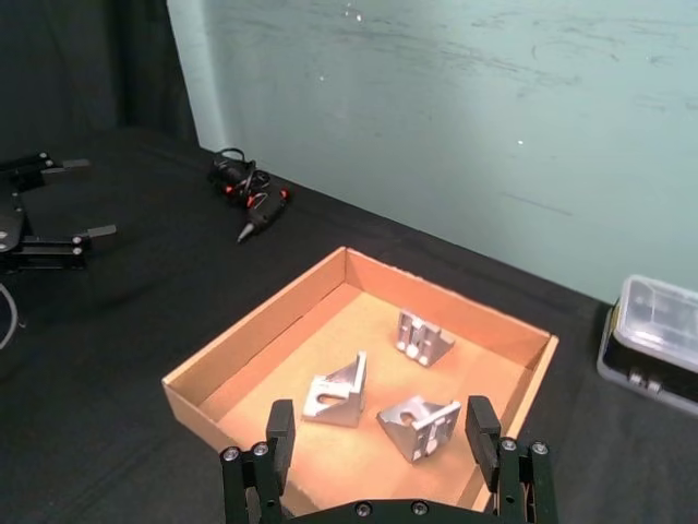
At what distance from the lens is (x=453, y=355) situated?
35.3 cm

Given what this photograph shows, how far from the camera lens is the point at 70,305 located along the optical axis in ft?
1.26

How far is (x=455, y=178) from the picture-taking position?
753 millimetres

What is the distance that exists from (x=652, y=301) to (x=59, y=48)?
2.938 feet

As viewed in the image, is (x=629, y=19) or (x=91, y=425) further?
(x=629, y=19)

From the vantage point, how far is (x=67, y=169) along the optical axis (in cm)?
33.7

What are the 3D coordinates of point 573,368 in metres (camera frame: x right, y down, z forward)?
(0.184, 0.086, 0.349)

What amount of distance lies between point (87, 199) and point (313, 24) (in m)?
0.51

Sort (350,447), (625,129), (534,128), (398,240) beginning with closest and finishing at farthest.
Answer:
1. (350,447)
2. (398,240)
3. (625,129)
4. (534,128)

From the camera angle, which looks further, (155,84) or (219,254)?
(155,84)

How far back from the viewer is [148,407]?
0.994 feet

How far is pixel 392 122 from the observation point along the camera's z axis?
779 mm

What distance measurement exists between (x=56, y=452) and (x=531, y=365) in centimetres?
34.4

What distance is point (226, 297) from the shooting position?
0.40m

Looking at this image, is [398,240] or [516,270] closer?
[516,270]

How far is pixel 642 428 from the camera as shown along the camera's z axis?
0.31 m

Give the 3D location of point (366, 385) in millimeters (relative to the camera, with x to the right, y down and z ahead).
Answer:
(14, 93, 324)

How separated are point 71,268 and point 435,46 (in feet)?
1.97

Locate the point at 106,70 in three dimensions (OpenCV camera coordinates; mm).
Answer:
(-433, -345, 762)

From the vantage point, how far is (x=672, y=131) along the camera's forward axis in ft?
1.76

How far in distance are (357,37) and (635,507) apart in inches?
29.20

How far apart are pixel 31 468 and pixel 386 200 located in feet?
2.34

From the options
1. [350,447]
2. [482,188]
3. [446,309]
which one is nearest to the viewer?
[350,447]
